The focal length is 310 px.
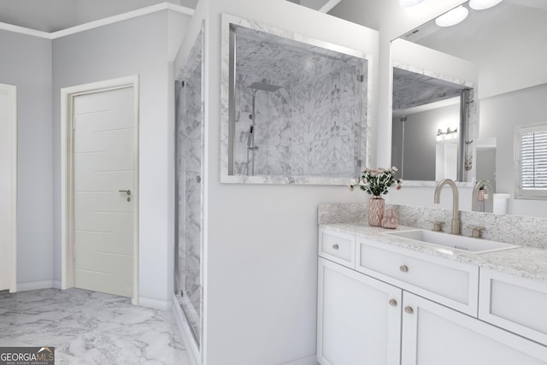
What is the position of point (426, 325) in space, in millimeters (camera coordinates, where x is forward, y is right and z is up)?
(1277, 636, -595)

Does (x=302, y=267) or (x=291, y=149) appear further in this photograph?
(x=291, y=149)

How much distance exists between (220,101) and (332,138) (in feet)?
5.18

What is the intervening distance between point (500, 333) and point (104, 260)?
3227mm

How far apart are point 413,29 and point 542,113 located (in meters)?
0.97

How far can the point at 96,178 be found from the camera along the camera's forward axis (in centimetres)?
312

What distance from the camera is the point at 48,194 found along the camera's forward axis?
10.7ft

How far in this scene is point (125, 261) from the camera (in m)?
3.00

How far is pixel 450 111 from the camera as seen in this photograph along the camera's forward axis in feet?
5.87

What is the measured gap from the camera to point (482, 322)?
107 centimetres

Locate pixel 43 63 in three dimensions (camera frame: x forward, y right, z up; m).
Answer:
(3.23, -2.43, 1.25)

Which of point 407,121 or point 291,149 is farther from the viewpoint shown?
point 291,149

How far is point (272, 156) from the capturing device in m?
3.70

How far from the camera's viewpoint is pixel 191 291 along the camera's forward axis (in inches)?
97.3

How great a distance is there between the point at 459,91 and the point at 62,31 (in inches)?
145

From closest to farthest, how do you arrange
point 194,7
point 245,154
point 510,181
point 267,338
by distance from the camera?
point 510,181 < point 267,338 < point 194,7 < point 245,154

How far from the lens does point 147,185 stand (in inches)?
112

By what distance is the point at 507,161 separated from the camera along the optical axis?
1.50 meters

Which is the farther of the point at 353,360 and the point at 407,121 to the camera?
the point at 407,121

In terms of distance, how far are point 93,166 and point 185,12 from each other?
176 cm

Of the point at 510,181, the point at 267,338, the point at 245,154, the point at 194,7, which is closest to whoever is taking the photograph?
the point at 510,181

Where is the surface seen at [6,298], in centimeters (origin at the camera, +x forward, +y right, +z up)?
(295, -257, -112)

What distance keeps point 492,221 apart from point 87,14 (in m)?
4.11
